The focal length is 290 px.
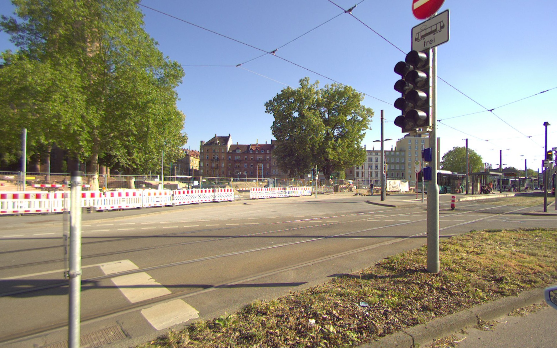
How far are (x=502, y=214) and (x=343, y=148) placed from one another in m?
42.9

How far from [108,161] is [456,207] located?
69.5m

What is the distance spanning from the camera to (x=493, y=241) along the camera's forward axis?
6424 mm

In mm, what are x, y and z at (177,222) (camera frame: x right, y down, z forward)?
(-3702, 1604, 10252)

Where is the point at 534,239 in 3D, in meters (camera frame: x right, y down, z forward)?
(5.74, 1.38, 6.46)

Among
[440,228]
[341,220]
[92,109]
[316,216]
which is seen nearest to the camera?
[440,228]

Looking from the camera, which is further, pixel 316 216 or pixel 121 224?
pixel 316 216

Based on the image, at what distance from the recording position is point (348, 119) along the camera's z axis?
54.5m

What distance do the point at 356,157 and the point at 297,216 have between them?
144 feet

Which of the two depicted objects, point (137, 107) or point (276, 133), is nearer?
point (137, 107)

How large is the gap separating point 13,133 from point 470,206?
127 feet

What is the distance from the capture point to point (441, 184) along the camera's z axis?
124ft

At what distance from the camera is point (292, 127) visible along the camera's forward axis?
51.0m

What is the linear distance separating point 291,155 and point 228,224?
44.3 meters

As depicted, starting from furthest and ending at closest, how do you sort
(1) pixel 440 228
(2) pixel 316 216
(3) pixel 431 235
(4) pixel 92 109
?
(4) pixel 92 109 > (2) pixel 316 216 > (1) pixel 440 228 > (3) pixel 431 235

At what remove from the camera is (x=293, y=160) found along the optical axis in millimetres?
52668

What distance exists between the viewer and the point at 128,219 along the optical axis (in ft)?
37.2

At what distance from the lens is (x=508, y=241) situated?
6411 mm

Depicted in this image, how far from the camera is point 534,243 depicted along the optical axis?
621cm

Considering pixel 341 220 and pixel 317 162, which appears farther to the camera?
pixel 317 162

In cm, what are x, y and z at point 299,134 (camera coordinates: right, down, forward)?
(333, -695, 4989)

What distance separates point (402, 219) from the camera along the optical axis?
1129cm

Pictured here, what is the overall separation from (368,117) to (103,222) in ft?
189
